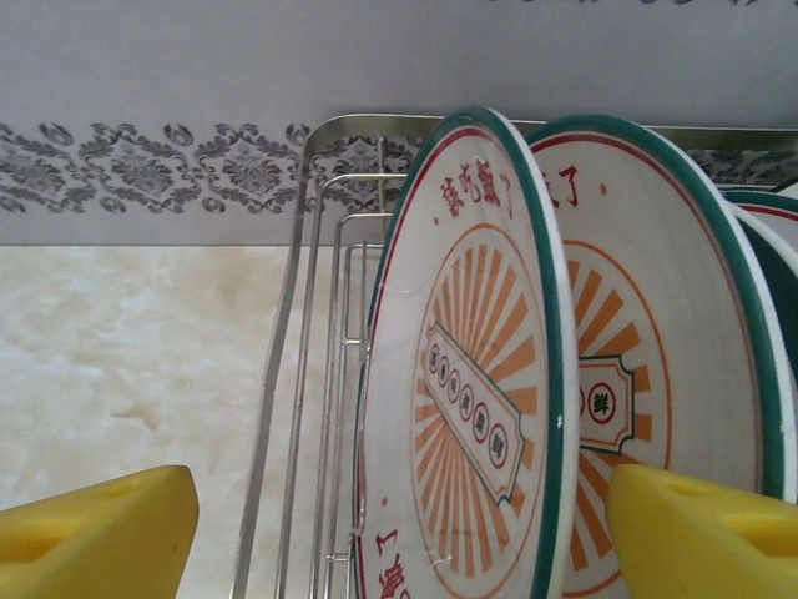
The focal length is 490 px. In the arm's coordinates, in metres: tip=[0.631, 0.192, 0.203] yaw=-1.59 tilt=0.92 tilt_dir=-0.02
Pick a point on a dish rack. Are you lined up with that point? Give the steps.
Dish rack: at (355, 252)
Spot straight below the gripper: (400, 529)
Gap right in the picture ~ -0.028 m
Gap up in the picture ~ 0.168 m
Picture right, in the arm's axes = (cos(yaw), sin(yaw)) = (cos(-1.59), sin(-1.59)) = (-0.019, -1.000)
Picture up, in the arm's axes = (-sin(yaw), cos(yaw)) = (1.000, -0.019)
Move = gap right * picture right + gap up * picture up = -0.028 * (-0.019, -1.000) + 0.168 * (1.000, -0.019) = (0.169, 0.025) m
Target = tip + move = (0.631, 0.192) + (0.169, 0.025) = (0.800, 0.217) m
Distance to move = sqrt(0.169**2 + 0.025**2) = 0.171 m
Lined up (within 0.02 m)? 0.171 >= 0.02, so no
